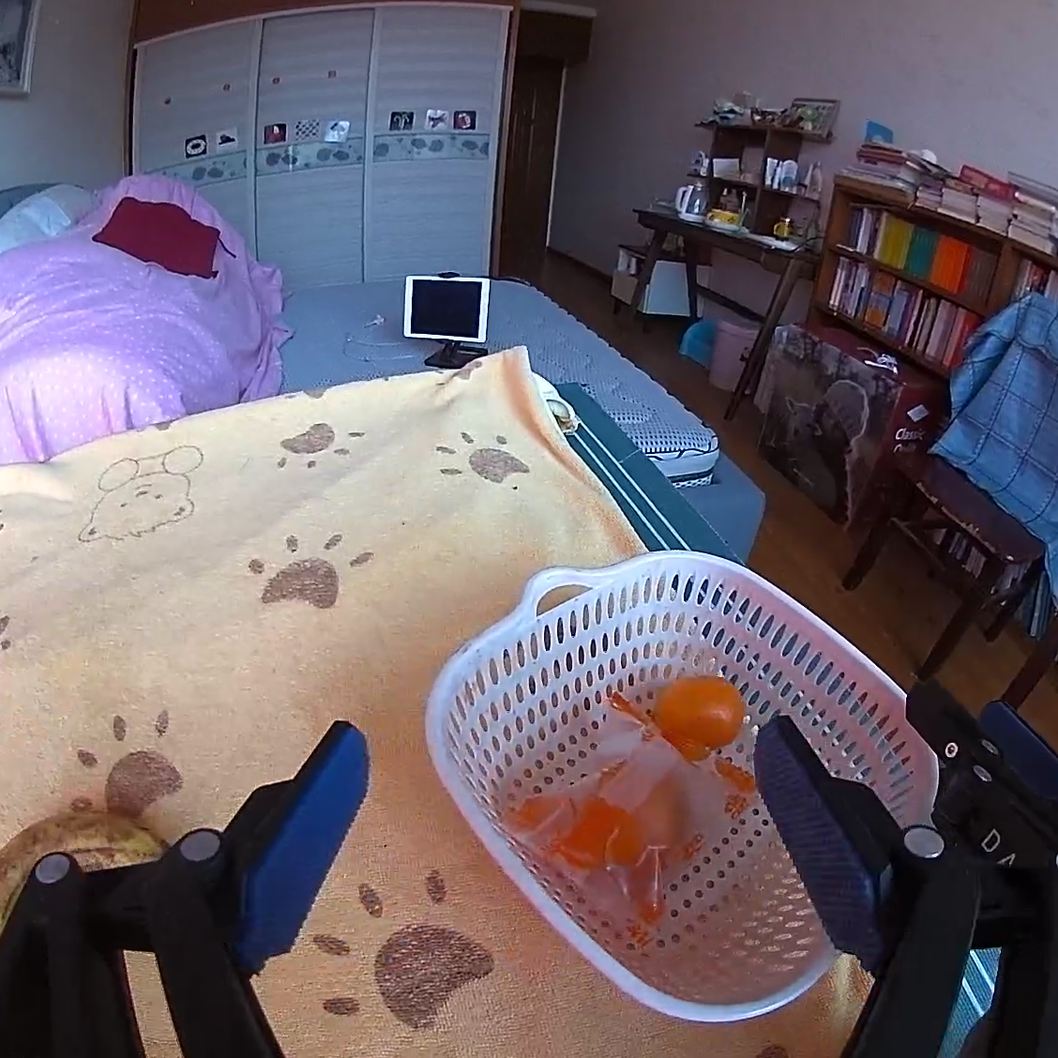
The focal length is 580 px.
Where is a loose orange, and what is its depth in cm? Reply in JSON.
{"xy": [699, 707], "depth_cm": 23.6}
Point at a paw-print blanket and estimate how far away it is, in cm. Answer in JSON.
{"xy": [211, 628], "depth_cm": 27.0}
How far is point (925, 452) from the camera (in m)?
1.332
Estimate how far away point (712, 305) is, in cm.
292.7
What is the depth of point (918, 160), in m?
1.301
